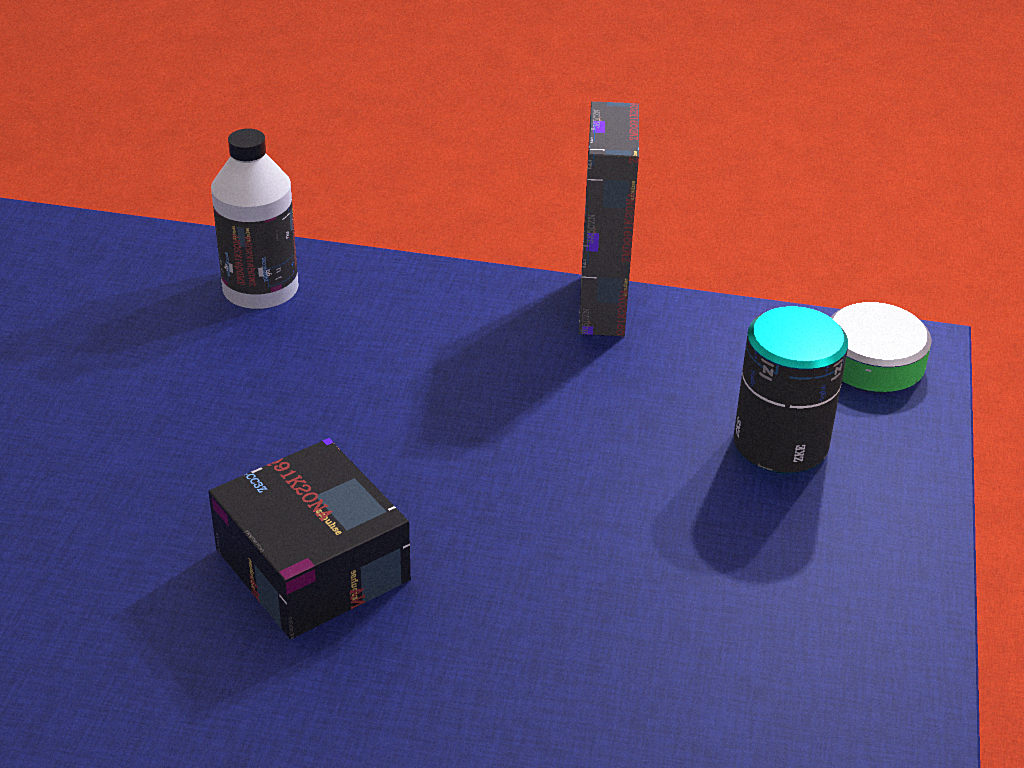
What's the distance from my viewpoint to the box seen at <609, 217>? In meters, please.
Close to 1.32 m.
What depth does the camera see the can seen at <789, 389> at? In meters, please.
Its depth is about 1.21 m.
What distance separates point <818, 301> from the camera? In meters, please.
The depth is 2.76 m.
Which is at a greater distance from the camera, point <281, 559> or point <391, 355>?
Farther: point <391, 355>
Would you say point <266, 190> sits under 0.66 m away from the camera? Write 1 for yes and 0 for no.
0
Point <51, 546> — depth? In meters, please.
About 1.19 m from the camera.
